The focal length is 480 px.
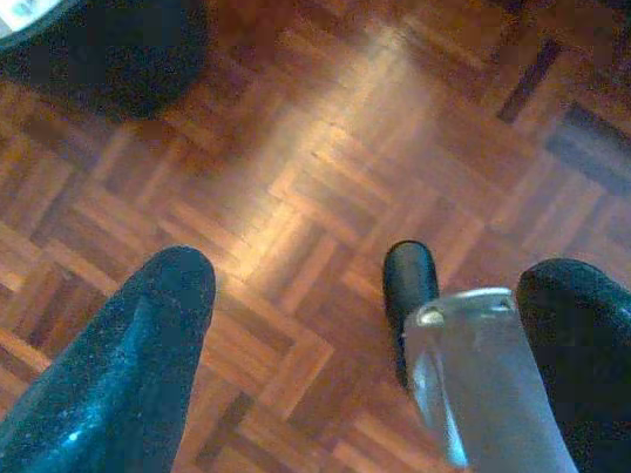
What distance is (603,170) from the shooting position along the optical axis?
609 millimetres

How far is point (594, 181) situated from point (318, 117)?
14.89 inches

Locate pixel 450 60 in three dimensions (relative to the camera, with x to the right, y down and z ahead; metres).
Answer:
(0.180, -0.235, 0.628)

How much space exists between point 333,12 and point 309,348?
0.459m

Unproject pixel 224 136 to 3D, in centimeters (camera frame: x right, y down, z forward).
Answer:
(-12.7, -13.8, 66.0)

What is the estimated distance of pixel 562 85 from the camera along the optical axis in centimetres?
61.5

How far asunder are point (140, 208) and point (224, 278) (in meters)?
0.157

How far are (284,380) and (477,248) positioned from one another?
12.63 inches

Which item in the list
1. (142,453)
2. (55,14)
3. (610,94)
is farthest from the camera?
(610,94)

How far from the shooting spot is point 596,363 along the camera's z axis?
0.072 meters

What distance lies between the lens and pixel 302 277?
648 millimetres

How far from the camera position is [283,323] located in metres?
0.650

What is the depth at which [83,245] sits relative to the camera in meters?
0.682

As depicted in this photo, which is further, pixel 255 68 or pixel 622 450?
pixel 255 68

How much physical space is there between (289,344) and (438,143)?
34.0cm

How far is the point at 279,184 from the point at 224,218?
0.297 ft

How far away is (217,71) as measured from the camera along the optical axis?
0.661 m

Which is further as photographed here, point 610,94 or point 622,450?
point 610,94

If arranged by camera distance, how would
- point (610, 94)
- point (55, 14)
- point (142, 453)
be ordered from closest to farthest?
point (142, 453) < point (55, 14) < point (610, 94)

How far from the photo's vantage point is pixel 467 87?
0.626 m

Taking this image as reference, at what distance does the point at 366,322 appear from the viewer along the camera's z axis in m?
0.637

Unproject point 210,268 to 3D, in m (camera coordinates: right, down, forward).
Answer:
(-0.022, 0.007, 0.101)

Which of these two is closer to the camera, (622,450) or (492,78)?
(622,450)
